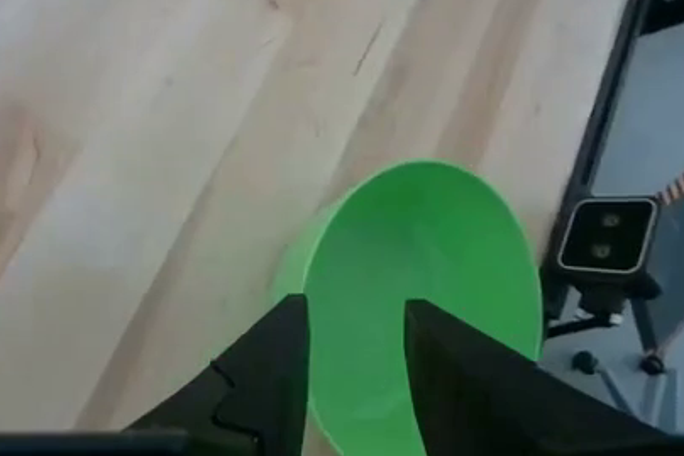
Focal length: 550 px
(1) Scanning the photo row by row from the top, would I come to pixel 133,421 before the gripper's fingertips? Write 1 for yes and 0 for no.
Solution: 0
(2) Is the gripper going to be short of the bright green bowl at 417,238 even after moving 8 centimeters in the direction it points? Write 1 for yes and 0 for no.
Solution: 1
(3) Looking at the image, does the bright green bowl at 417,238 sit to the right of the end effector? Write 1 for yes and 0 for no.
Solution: 1
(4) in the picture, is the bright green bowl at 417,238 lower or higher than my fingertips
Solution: higher
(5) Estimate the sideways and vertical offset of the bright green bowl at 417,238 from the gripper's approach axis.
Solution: right: 3.9 centimeters and down: 3.6 centimeters
